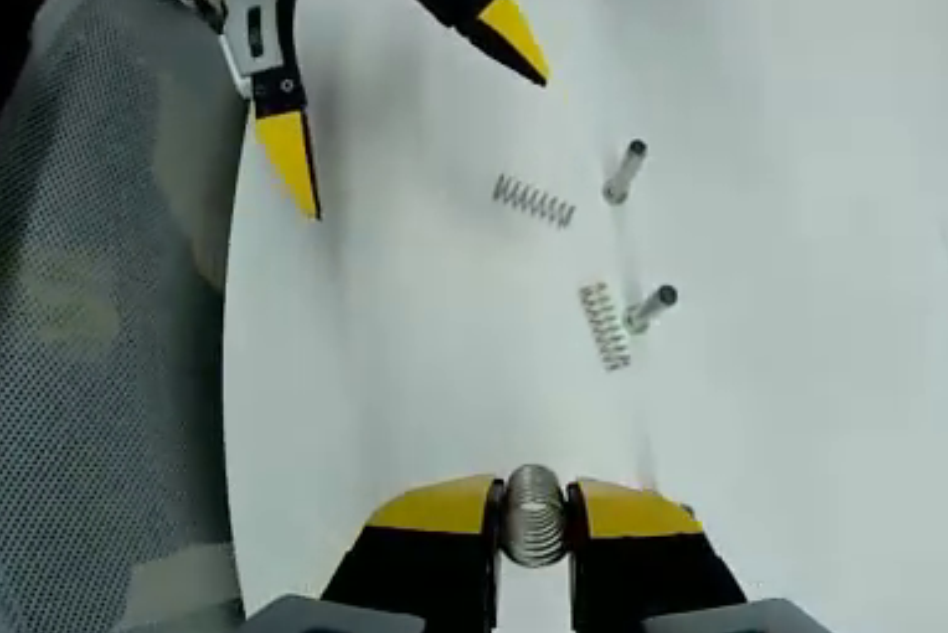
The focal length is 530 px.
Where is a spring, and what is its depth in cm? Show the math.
Pixel: (599, 306)
Edge pixels: (592, 286), (622, 368)
Size in the image = √((622 - 592)² + (368 - 286)²) = 87 px
Physical size ≈ 5.3 cm
Depth = focal length × physical size / size in the image = 530 × 5.3 / 87 = 32.3 cm
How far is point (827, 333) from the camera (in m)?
0.321
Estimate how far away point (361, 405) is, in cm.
28.3
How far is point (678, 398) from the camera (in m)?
0.300
